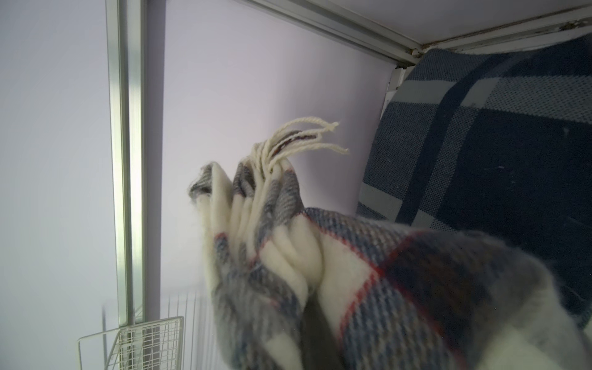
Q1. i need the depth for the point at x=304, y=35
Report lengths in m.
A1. Approximately 0.322 m.

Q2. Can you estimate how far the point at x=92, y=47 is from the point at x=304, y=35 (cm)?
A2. About 26.9 cm apart.

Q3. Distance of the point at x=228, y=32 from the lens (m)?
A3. Approximately 0.283 m.

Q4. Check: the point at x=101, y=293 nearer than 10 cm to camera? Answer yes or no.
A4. No.

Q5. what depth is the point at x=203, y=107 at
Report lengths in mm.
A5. Close to 296 mm.

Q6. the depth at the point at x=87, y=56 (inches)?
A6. 9.1 in.

